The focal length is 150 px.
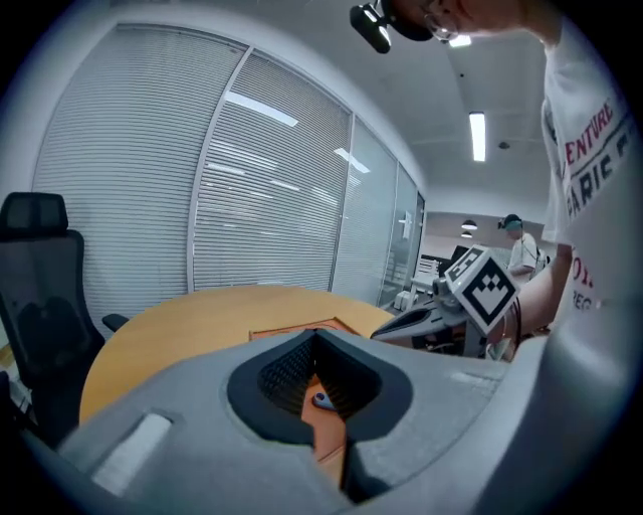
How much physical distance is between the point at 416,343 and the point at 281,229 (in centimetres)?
95.4

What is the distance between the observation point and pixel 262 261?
0.93 m

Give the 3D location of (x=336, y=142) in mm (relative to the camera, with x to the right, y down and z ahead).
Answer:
(135, -994, 1132)

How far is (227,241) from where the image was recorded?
76.7 centimetres

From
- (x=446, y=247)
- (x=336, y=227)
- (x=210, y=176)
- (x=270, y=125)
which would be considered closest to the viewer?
(x=210, y=176)

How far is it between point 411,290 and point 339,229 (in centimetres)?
103.7

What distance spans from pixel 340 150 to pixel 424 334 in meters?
1.47

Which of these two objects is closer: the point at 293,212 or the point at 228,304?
the point at 228,304

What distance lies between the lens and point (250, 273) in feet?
2.91

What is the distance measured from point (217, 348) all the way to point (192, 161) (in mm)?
854

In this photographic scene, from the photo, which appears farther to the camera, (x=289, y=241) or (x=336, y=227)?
(x=336, y=227)

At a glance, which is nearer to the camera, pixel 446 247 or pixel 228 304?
pixel 228 304

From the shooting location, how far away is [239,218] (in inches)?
31.08

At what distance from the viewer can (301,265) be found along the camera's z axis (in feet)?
3.74

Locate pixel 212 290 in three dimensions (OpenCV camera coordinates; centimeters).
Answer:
(-52.7, 16.5, 64.0)

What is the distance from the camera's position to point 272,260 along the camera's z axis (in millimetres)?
973

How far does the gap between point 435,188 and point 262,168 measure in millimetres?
4127

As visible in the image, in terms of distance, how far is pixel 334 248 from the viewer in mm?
1346

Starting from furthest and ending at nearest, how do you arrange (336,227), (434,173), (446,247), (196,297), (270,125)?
1. (446,247)
2. (434,173)
3. (336,227)
4. (270,125)
5. (196,297)

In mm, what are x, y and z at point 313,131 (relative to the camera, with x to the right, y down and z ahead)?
(-51, -969, 975)

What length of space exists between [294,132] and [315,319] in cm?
117.1

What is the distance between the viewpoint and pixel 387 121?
1.64m

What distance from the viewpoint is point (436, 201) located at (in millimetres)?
3120
